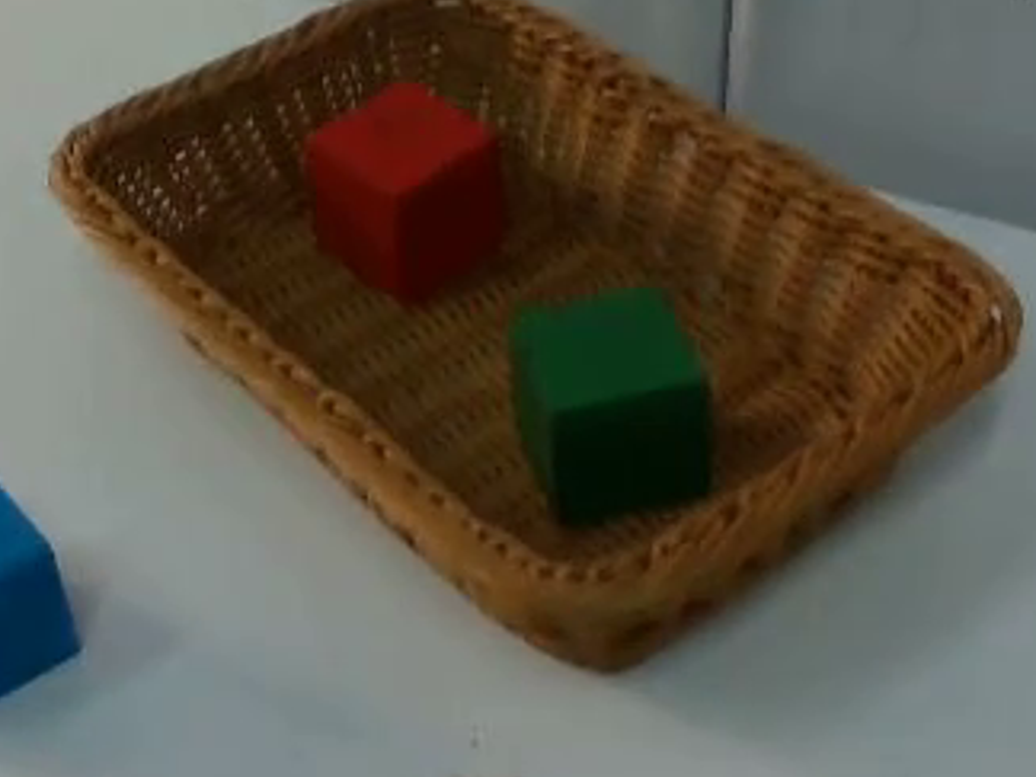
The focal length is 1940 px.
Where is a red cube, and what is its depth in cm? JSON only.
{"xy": [407, 171], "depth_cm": 65.6}
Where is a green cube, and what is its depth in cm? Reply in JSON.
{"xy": [605, 369], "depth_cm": 57.6}
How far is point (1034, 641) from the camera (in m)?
0.572
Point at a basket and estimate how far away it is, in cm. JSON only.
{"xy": [848, 324], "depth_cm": 62.9}
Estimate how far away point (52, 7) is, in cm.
86.1
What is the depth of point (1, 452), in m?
0.657
